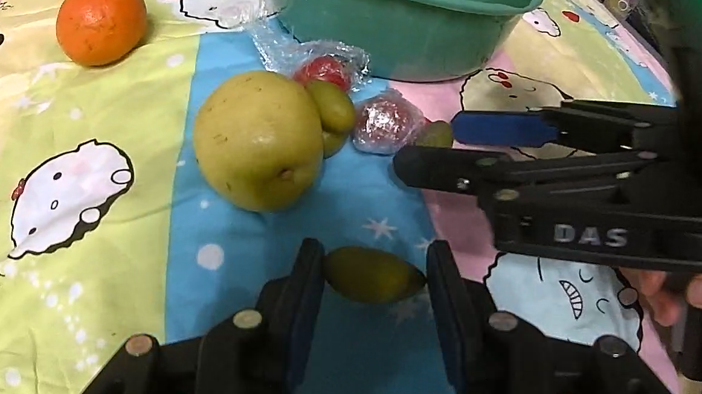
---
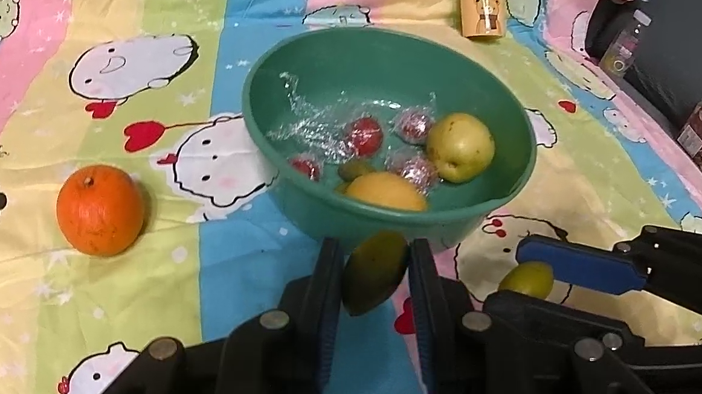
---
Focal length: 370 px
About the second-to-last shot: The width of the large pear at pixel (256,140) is 5 cm.
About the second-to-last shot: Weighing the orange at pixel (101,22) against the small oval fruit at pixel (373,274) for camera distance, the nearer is the small oval fruit.
